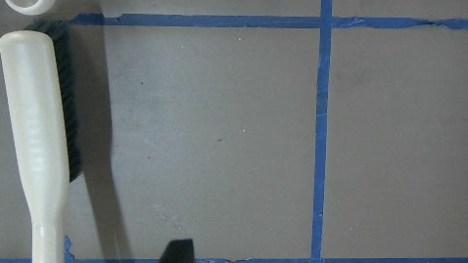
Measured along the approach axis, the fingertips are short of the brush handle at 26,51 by 19.3 cm.
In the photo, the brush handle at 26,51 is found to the left of the gripper.
